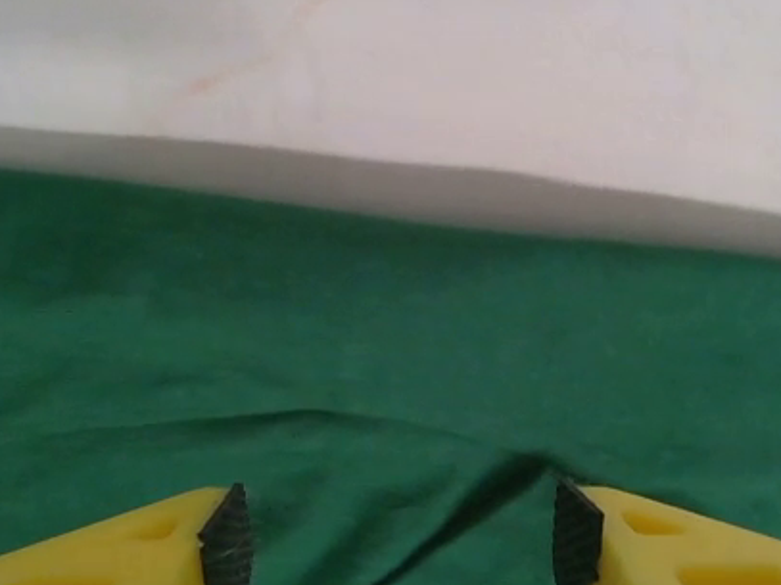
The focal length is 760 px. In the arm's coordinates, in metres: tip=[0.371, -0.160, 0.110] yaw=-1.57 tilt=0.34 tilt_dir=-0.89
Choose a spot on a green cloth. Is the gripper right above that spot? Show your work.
Green cloth: at (18, 359)
Where the gripper would land: (299, 313)
Gap right in the image ≈ -0.061 m
Gap up in the image ≈ -0.005 m
Image right, in the arm's axes = (cos(yaw), sin(yaw)) = (cos(-1.57), sin(-1.57)) = (0.001, -1.000)
Image up, in the arm's axes = (-sin(yaw), cos(yaw)) = (1.000, 0.001)
Move = gap right * image right + gap up * image up = -0.061 * (0.001, -1.000) + (-0.005) * (1.000, 0.001) = (-0.005, 0.061) m
New position = tip + move = (0.371, -0.160) + (-0.005, 0.061) = (0.366, -0.099) m
Length of the move = sqrt((-0.005)^2 + 0.061^2) = 0.061 m
Lined up (within 0.02 m)? 0.061 >= 0.02, so no
